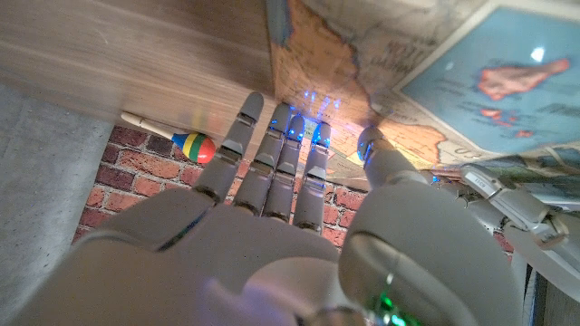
The maraca located at (195, 147) or the spot at pixel (82, 142), which one's closer?
=> The maraca located at (195, 147).
The spot at pixel (59, 64) or the spot at pixel (123, 158), which one's closer?
=> The spot at pixel (59, 64).
The spot at pixel (169, 101) or the spot at pixel (139, 176), which one's closer?
=> The spot at pixel (169, 101).
what is distance of the spot at pixel (98, 170) to the camera
=> 69.0 cm.
how far the maraca located at (195, 147) from the spot at pixel (157, 152)
=> 40.7 cm.
Straight-line distance, the spot at pixel (123, 158) to the spot at pixel (169, 101)?
=> 61.1 cm.
